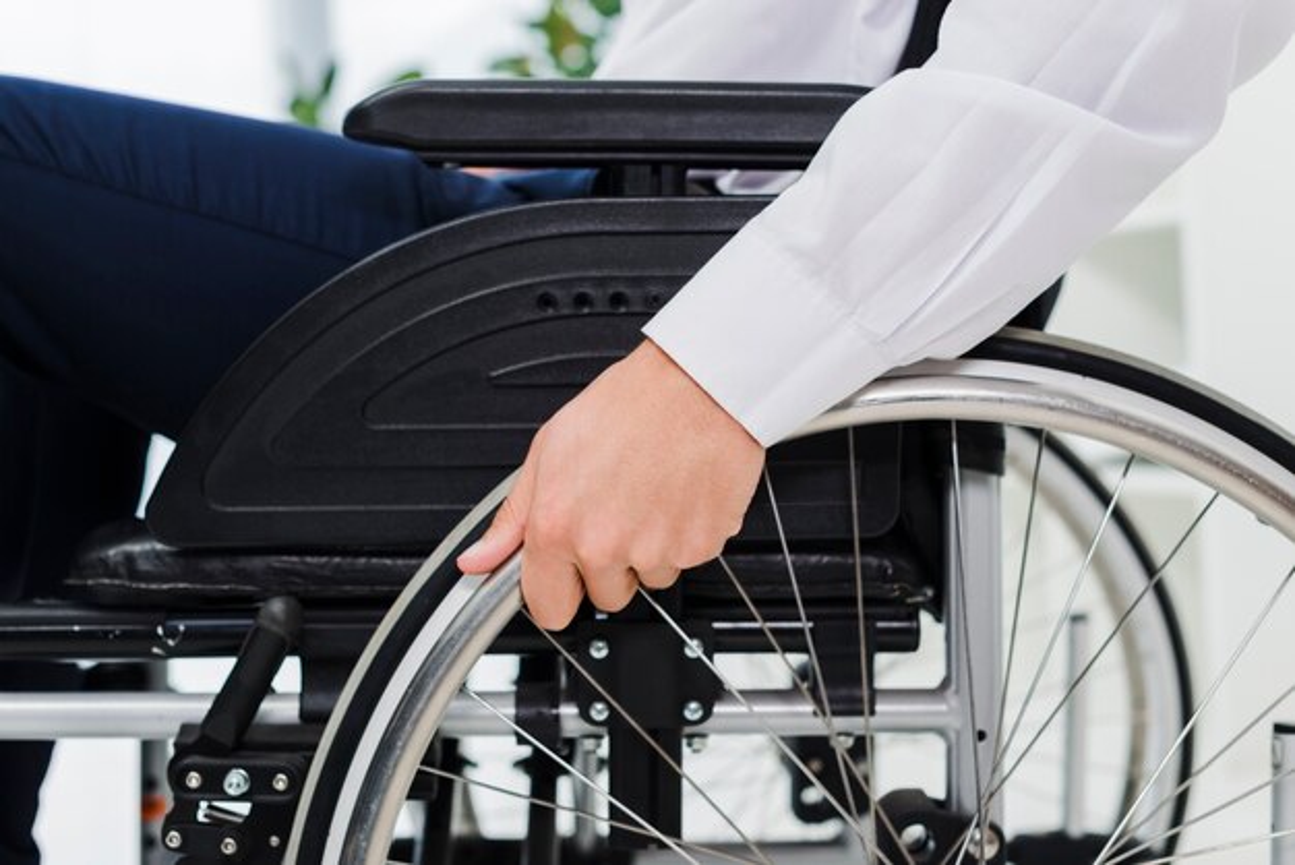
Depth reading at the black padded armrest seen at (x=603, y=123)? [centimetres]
103.8 cm

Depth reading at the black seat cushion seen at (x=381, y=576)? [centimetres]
110.3 cm

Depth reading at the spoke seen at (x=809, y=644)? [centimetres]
109.7 cm

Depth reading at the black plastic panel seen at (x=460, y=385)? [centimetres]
107.4 cm

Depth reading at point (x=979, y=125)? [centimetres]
95.9 cm

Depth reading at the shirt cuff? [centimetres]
97.9 cm

